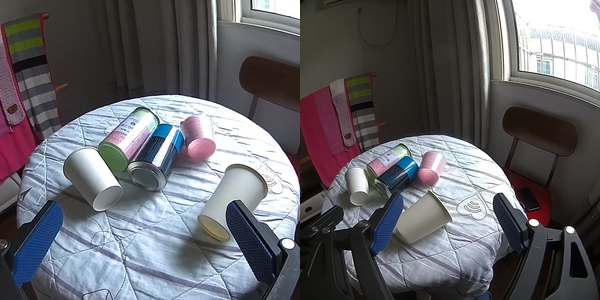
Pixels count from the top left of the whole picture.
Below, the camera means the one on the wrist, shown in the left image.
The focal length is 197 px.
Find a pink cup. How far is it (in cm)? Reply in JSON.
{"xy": [198, 135], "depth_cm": 33.8}
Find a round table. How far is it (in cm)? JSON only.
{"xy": [147, 254], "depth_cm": 22.7}
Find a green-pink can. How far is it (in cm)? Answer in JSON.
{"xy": [130, 134], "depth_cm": 34.8}
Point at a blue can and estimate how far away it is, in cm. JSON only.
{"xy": [157, 156], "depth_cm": 29.8}
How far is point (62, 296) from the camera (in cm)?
18.3
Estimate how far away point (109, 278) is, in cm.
20.2
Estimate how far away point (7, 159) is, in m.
0.940
